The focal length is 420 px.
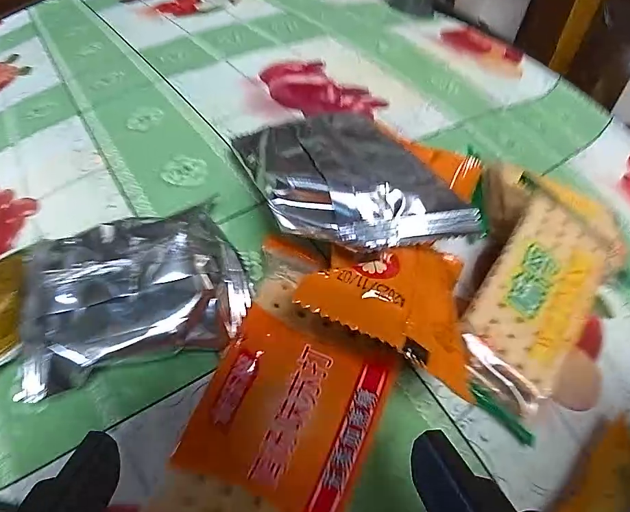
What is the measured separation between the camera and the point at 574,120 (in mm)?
295

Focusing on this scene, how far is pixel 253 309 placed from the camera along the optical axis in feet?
0.45

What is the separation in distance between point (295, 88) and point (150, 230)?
153mm

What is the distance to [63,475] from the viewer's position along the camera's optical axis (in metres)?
0.07

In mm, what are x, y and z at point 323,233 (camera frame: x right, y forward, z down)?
(3, 140, -8)

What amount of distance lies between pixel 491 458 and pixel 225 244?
0.13 m

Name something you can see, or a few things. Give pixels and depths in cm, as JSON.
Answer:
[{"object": "small orange sachet", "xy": [381, 298], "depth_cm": 11.9}, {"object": "long orange cracker pack", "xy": [285, 419], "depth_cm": 11.8}]

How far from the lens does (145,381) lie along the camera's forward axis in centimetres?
13.8

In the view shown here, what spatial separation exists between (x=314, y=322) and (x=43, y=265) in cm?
10.3

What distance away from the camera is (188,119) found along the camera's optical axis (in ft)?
0.74

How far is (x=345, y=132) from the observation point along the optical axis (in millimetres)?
170

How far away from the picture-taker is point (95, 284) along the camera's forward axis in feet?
0.44

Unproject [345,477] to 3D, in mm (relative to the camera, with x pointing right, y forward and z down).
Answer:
(10, 111, 64)

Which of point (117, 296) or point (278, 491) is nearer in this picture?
point (278, 491)

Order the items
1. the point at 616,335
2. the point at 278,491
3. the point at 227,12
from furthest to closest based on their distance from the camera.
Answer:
the point at 227,12 > the point at 616,335 > the point at 278,491

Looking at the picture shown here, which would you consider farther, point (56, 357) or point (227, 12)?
point (227, 12)

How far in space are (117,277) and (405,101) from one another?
0.691 ft

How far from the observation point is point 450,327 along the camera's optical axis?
13.2 centimetres
